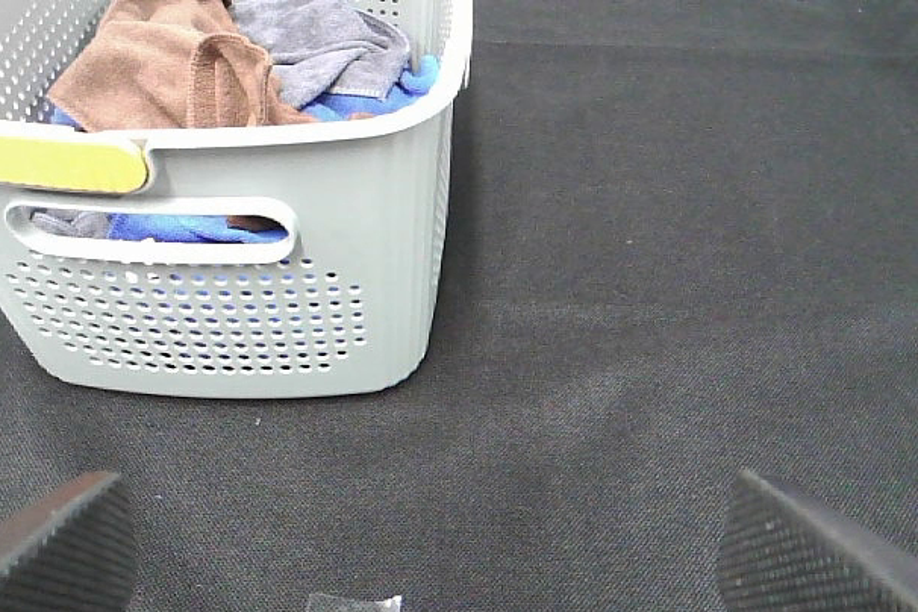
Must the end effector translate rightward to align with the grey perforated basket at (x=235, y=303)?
no
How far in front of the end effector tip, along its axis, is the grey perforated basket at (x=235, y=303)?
0.235 metres
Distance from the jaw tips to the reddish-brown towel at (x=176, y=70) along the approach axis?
0.378 metres
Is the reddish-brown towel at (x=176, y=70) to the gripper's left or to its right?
left
